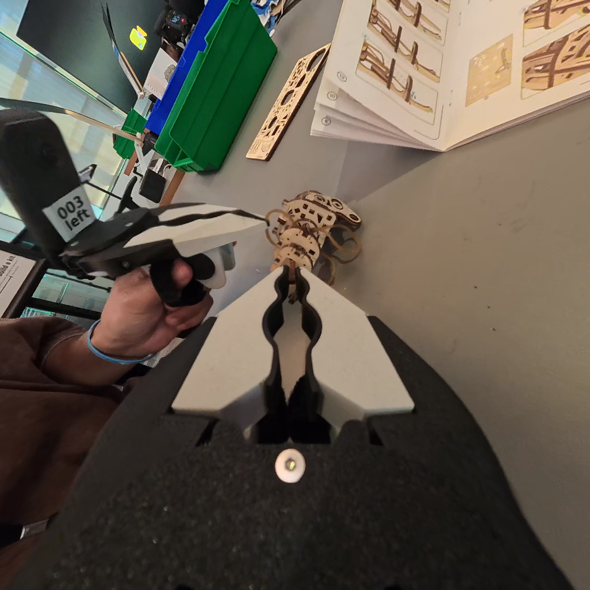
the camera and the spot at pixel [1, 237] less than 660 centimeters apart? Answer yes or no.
yes
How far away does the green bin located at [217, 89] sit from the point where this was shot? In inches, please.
approximately 17.9 inches
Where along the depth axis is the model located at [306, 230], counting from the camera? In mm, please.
approximately 169 millimeters
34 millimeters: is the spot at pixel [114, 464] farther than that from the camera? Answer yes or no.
yes
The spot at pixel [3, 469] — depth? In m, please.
approximately 0.224 meters
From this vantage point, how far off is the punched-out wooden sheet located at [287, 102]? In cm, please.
approximately 37.6 centimeters
